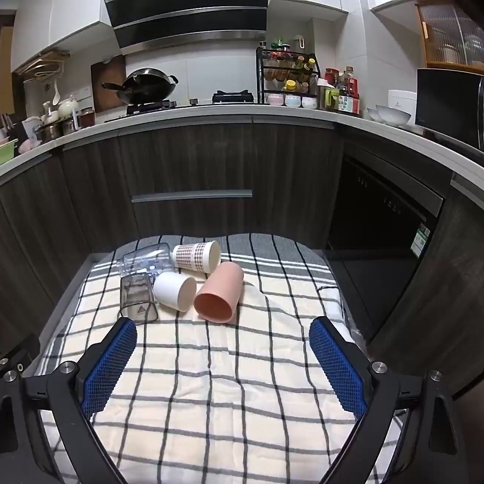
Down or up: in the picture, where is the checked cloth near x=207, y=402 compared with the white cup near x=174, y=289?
down

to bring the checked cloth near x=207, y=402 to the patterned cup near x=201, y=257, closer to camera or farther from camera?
farther

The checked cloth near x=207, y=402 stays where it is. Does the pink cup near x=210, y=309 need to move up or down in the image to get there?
down

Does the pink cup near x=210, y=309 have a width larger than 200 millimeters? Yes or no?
No.

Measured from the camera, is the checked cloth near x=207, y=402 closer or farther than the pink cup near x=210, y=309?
closer

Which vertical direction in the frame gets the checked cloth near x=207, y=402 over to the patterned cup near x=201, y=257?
up

